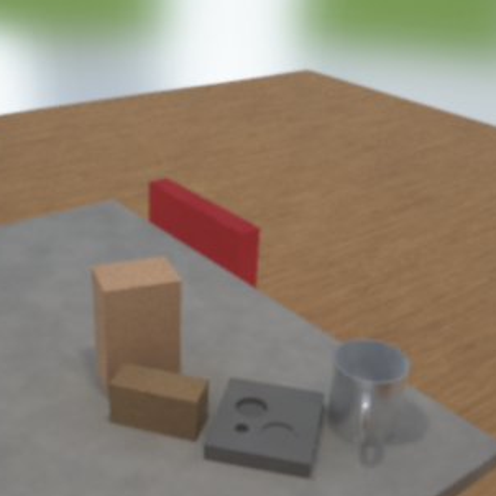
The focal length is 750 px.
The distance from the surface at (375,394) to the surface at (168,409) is 0.252 m.
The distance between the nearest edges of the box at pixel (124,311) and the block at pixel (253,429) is 0.068 m.
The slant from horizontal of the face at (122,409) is 90 deg.
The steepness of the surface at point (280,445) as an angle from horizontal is 8 deg.
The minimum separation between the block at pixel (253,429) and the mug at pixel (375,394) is 0.007 m.
